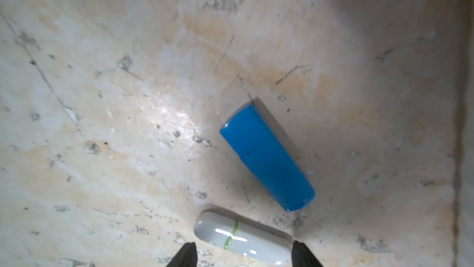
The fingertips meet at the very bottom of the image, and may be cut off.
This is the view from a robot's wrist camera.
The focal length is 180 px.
* **the blue drive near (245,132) from gripper fingertips:** 65 millimeters
